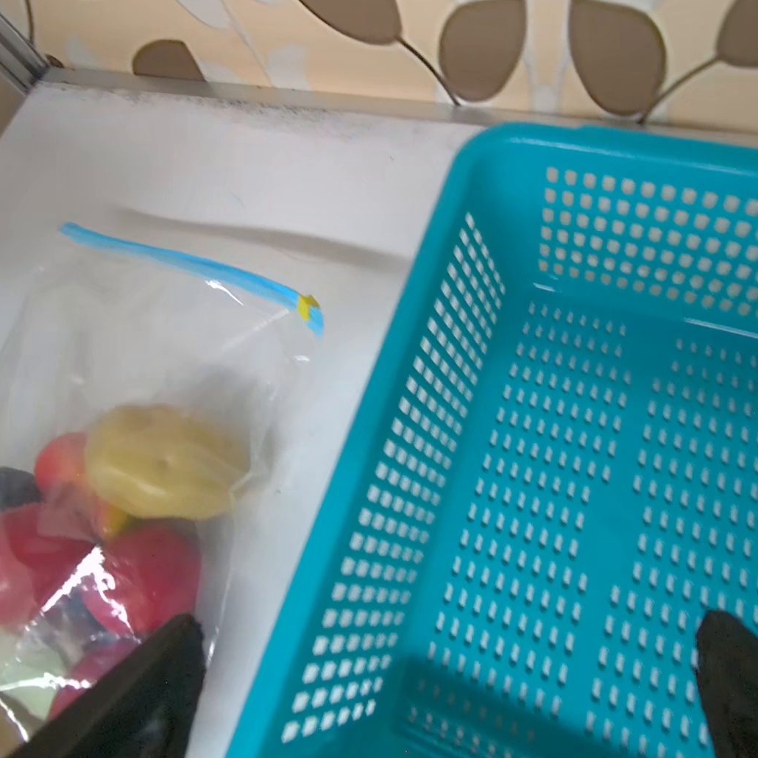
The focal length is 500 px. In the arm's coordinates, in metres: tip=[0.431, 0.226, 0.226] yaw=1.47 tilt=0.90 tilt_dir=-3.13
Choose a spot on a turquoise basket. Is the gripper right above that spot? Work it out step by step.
Turquoise basket: pixel (705, 395)
Where the gripper would land: (496, 612)
Error right in the picture ≈ 0.135 m
Error up in the picture ≈ 0.114 m
Picture right, in the arm's axes = (cos(yaw), sin(yaw)) = (cos(1.47), sin(1.47)) = (0.101, 0.995)
Picture up, in the arm's axes = (-sin(yaw), cos(yaw)) = (-0.995, 0.101)
Move = error right × picture right + error up × picture up = 0.135 × (0.101, 0.995) + 0.114 × (-0.995, 0.101) = (-0.100, 0.146) m
Goal = tip + move = (0.431, 0.226) + (-0.100, 0.146) = (0.331, 0.372) m
Length of the move = √((-0.100)² + 0.146²) = 0.177 m
Lined up (within 0.02 m)? 0.177 ≥ 0.02, so no
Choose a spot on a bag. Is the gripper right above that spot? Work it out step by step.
Bag: pixel (155, 355)
Where the gripper would land: (496, 612)
Error right in the picture ≈ -0.261 m
Error up in the picture ≈ 0.173 m
Picture right, in the arm's axes = (cos(yaw), sin(yaw)) = (cos(1.47), sin(1.47)) = (0.101, 0.995)
Picture up, in the arm's axes = (-sin(yaw), cos(yaw)) = (-0.995, 0.101)
Move = error right × picture right + error up × picture up = -0.261 × (0.101, 0.995) + 0.173 × (-0.995, 0.101) = (-0.198, -0.242) m
Goal = tip + move = (0.431, 0.226) + (-0.198, -0.242) = (0.233, -0.016) m
Length of the move = √((-0.198)² + (-0.242)²) = 0.313 m
Lined up (within 0.02 m)? 0.313 ≥ 0.02, so no
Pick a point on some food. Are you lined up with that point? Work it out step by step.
Food: pixel (165, 466)
Where the gripper would land: (496, 612)
Error right in the picture ≈ -0.188 m
Error up in the picture ≈ 0.074 m
Picture right, in the arm's axes = (cos(yaw), sin(yaw)) = (cos(1.47), sin(1.47)) = (0.101, 0.995)
Picture up, in the arm's axes = (-sin(yaw), cos(yaw)) = (-0.995, 0.101)
Move = error right × picture right + error up × picture up = -0.188 × (0.101, 0.995) + 0.074 × (-0.995, 0.101) = (-0.093, -0.180) m
Goal = tip + move = (0.431, 0.226) + (-0.093, -0.180) = (0.338, 0.046) m
Length of the move = √((-0.093)² + (-0.180)²) = 0.203 m
Lined up (within 0.02 m)? 0.203 ≥ 0.02, so no
